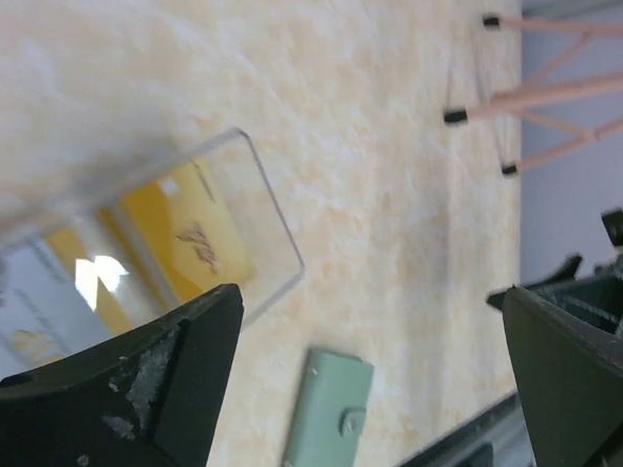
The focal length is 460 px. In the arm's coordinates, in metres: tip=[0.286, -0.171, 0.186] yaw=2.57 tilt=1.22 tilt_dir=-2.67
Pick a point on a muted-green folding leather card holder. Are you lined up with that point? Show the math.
Muted-green folding leather card holder: at (337, 376)
Going straight down, the gripper lands at: (115, 289)
Offset right in the image ~ 0.176 m
Offset up in the image ~ -0.074 m
Image right, in the arm's axes = (cos(yaw), sin(yaw)) = (cos(2.57), sin(2.57)) = (-0.841, 0.541)
Image up, in the arm's axes = (-sin(yaw), cos(yaw)) = (-0.541, -0.841)
Move = offset right * image right + offset up * image up = 0.176 * (-0.841, 0.541) + (-0.074) * (-0.541, -0.841) = (-0.108, 0.157) m
New position = tip + move = (0.286, -0.171) + (-0.108, 0.157) = (0.178, -0.014) m
Length of the move = sqrt((-0.108)**2 + 0.157**2) = 0.191 m
Lined up (within 0.02 m)? 0.191 >= 0.02, so no
